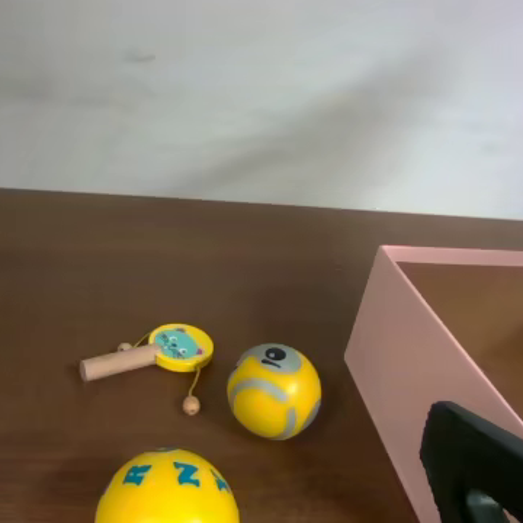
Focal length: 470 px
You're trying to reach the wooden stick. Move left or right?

left

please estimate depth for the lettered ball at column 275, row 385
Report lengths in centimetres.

27.3 cm

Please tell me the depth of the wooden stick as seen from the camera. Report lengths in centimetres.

32.5 cm

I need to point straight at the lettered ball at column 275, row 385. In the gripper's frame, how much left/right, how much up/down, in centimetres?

4.2 cm right, then 11.2 cm down

